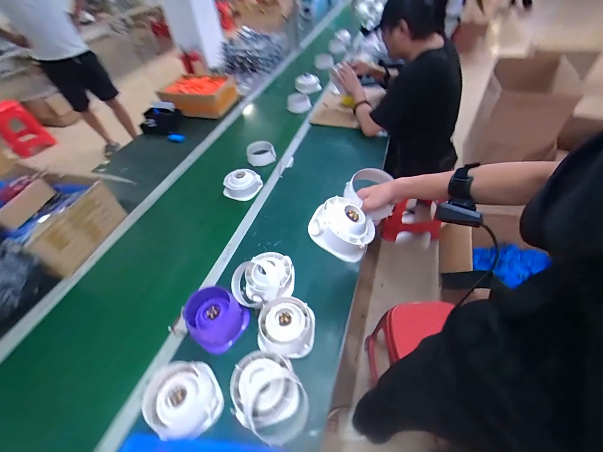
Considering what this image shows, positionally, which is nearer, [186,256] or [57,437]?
[57,437]

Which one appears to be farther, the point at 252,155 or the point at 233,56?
the point at 233,56

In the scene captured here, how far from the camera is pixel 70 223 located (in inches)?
31.57

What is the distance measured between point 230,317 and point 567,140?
1.962 metres

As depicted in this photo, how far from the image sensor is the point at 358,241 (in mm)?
565

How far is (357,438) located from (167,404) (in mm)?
816

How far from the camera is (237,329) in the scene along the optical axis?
0.682 meters

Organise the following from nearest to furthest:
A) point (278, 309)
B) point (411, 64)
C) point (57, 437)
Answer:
point (278, 309) < point (57, 437) < point (411, 64)

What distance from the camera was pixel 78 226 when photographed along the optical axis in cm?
81.9

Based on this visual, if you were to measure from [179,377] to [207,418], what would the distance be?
101mm

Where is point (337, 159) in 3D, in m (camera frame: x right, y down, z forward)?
(0.159, -0.297, 1.217)

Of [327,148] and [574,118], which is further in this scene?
[574,118]

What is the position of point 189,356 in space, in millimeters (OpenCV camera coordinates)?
(-266, 310, 648)

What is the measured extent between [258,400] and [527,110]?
5.948 ft

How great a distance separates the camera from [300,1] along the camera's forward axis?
7.501 feet

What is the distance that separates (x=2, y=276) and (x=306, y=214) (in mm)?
932

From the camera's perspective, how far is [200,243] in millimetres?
1210

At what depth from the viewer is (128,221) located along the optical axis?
1.051 meters

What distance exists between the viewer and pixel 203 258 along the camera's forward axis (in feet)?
4.003

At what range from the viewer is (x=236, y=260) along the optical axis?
2.919ft

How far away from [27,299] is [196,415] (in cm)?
68.5

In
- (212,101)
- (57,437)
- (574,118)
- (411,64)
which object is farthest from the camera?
(574,118)

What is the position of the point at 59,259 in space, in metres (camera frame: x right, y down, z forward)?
(-0.688, 0.095, 0.779)
